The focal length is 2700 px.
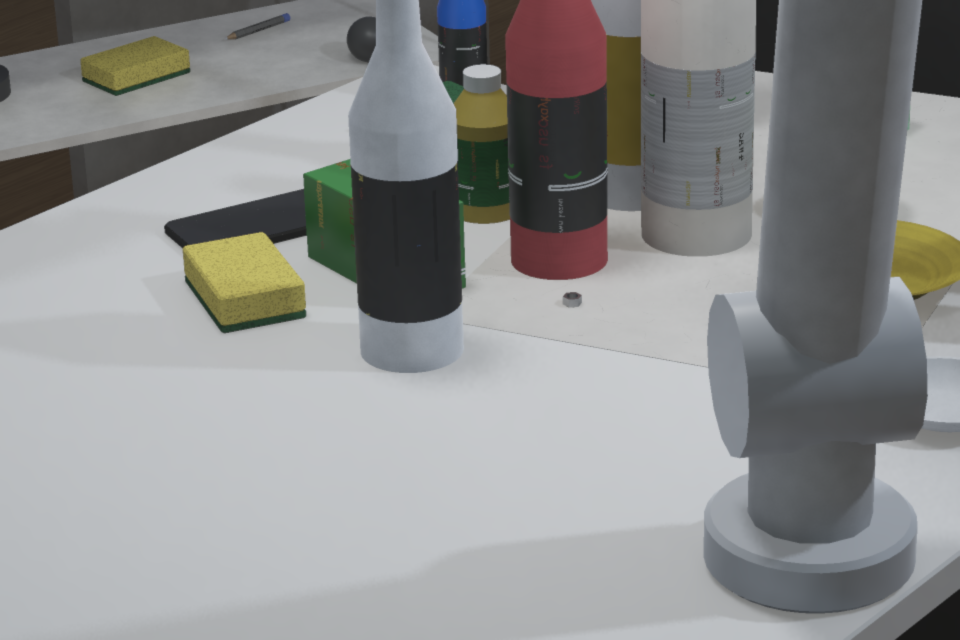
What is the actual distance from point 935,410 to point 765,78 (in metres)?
0.66

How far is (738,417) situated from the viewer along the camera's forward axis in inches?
63.35

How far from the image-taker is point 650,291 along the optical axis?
6.737ft

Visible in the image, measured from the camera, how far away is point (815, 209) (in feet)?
5.00

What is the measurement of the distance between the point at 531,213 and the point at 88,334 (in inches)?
13.67

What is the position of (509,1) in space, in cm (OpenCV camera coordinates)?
(5.5, -59.7, 505.0)

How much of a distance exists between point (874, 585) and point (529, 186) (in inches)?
20.88

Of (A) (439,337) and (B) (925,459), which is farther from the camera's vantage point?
(A) (439,337)

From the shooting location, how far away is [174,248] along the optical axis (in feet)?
7.06

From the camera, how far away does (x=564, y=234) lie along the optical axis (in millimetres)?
2059

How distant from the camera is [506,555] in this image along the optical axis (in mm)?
1710

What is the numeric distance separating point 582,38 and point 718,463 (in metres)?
0.37

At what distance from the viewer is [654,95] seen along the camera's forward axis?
81.42 inches

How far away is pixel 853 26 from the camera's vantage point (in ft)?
4.76

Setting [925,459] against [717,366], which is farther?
[925,459]

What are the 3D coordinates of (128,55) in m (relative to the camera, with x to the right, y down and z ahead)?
(-0.433, -0.326, 3.323)

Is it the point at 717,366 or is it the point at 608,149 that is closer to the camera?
the point at 717,366
